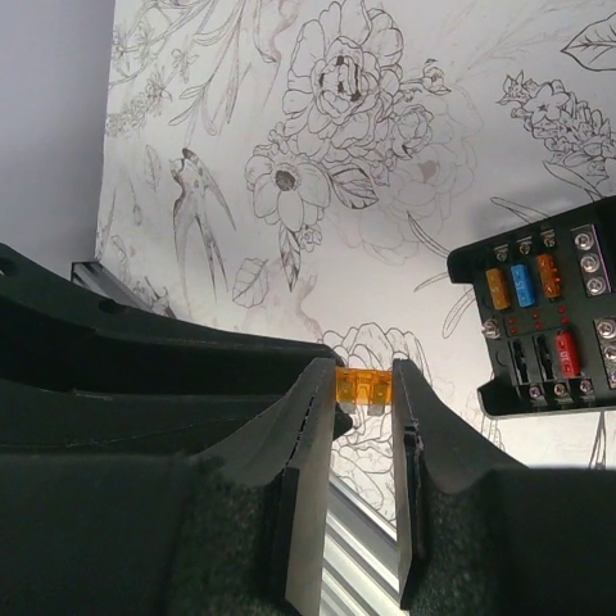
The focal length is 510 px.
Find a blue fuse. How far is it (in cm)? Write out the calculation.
Location: (522, 282)
Opposite edges: (518, 265), (529, 306)
Apparent size = sqrt((529 - 518)^2 + (306 - 265)^2) = 42 px
Actual size: about 1.9 cm
Depth = focal length * actual size / apparent size = 510 * 1.9 / 42 = 23.1 cm
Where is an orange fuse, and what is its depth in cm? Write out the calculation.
Location: (548, 270)
Opposite edges: (545, 255), (554, 297)
Apparent size = sqrt((554 - 545)^2 + (297 - 255)^2) = 43 px
Actual size: about 1.9 cm
Depth = focal length * actual size / apparent size = 510 * 1.9 / 43 = 22.5 cm
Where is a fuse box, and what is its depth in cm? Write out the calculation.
Location: (579, 320)
Opposite edges: (542, 221), (592, 408)
Apparent size = sqrt((592 - 542)^2 + (408 - 221)^2) = 194 px
Actual size: about 8.4 cm
Depth = focal length * actual size / apparent size = 510 * 8.4 / 194 = 22.1 cm
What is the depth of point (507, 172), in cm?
26.1
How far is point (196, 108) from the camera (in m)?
0.446
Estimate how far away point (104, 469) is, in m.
0.034
